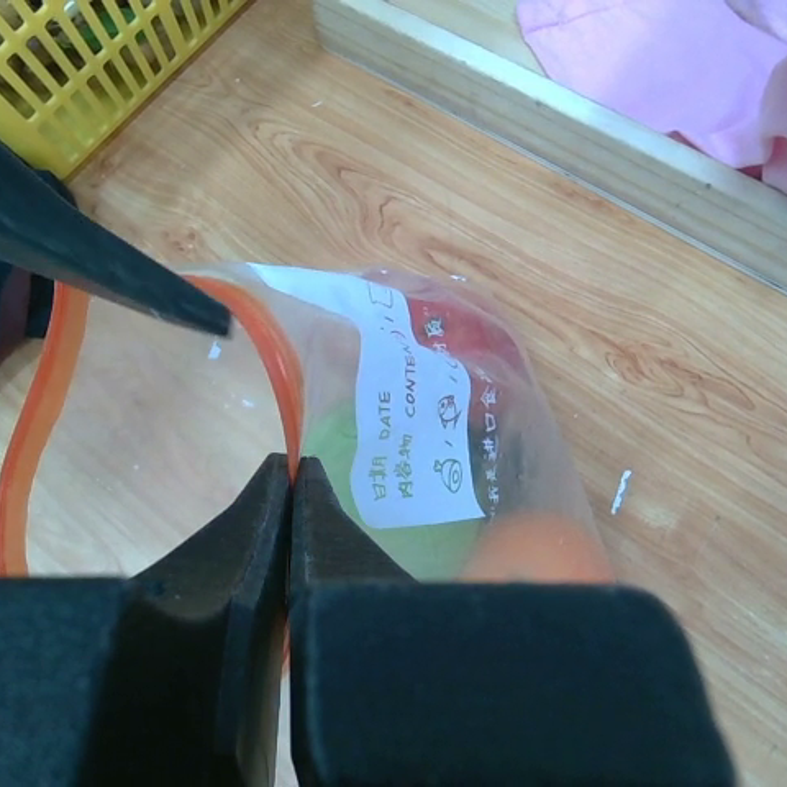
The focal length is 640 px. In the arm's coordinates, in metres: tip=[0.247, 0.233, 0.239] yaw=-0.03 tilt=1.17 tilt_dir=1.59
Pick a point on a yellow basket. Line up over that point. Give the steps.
Yellow basket: pixel (51, 72)
Going straight down, the gripper lands at: (357, 542)
Error right in the image: about -0.177 m
Error up in the image: about 0.275 m
Image right, in the arm's axes = (cos(yaw), sin(yaw)) = (cos(-0.03), sin(-0.03)) = (1.000, -0.030)
Image up, in the arm's axes = (-sin(yaw), cos(yaw)) = (0.030, 1.000)
Move = error right * image right + error up * image up = -0.177 * (1.000, -0.030) + 0.275 * (0.030, 1.000) = (-0.169, 0.280) m
Goal = tip + move = (0.247, 0.233) + (-0.169, 0.280) = (0.078, 0.513) m
Distance to move = sqrt((-0.169)^2 + 0.280^2) = 0.327 m
Already lined up (within 0.02 m)? 0.327 >= 0.02, so no
